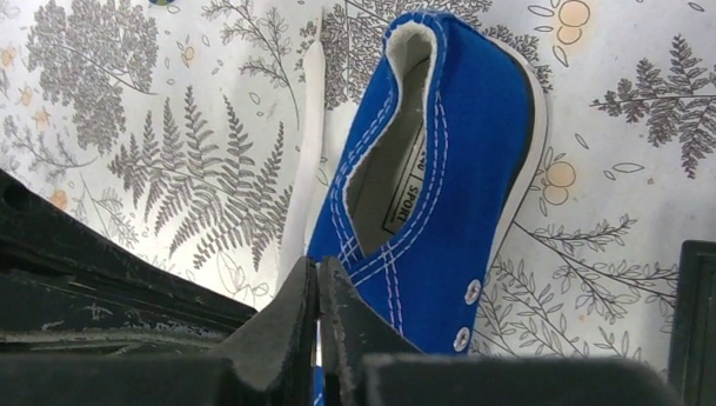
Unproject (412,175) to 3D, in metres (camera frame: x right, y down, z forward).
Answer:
(0.019, -0.010, 0.186)

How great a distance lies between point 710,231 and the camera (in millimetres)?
175

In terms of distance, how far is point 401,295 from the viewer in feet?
0.540

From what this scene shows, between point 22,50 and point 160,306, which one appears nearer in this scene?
point 160,306

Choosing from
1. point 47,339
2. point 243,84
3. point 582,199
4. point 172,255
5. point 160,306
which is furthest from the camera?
point 172,255

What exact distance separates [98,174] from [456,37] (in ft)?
0.906

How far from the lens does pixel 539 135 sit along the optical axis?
0.194 meters

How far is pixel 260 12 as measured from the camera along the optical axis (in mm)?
265

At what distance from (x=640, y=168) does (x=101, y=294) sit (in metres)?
0.180

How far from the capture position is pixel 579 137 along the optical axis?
19.4 cm

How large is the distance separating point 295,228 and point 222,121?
0.250 feet

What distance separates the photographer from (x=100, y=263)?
0.444ft

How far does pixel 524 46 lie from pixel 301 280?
13.9 centimetres

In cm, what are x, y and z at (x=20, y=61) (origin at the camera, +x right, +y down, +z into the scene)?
(-26.6, -11.1, 38.0)

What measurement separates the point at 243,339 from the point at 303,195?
0.557ft

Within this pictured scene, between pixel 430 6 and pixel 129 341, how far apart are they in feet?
0.578

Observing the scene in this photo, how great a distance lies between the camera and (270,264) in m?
0.262

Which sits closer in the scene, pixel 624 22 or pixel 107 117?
pixel 624 22

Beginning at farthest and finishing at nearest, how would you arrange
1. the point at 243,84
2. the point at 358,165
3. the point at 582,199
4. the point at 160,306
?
the point at 243,84 > the point at 582,199 > the point at 358,165 > the point at 160,306

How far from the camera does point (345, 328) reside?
0.296 ft

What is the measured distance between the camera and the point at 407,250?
16.3 cm

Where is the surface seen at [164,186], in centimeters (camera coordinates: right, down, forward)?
(-11.8, -1.0, 30.1)
